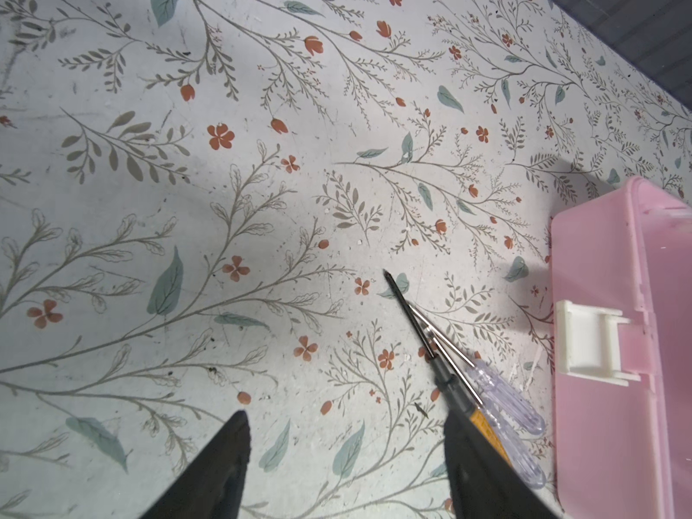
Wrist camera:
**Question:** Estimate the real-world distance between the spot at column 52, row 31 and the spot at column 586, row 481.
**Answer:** 44.0 cm.

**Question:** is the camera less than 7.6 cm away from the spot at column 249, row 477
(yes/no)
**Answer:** No.

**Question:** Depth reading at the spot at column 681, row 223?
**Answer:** 26.7 cm.

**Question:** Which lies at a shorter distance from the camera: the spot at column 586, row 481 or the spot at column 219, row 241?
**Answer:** The spot at column 219, row 241.

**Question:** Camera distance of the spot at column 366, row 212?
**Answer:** 21.7 cm.

